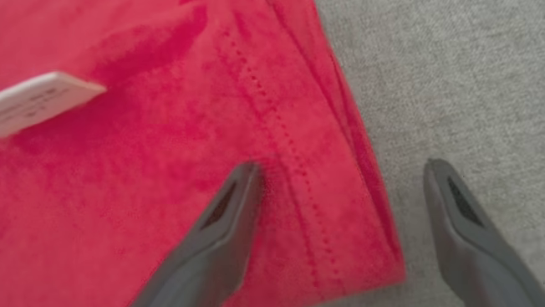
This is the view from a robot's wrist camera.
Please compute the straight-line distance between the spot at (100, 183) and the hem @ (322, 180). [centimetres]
6.9 cm.
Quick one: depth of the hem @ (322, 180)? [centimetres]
10.8 cm.
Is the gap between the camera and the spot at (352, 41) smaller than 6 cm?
No.
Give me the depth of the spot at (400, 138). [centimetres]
10.6 cm.
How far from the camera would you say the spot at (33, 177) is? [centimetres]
14.3 cm.
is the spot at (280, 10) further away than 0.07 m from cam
Yes.
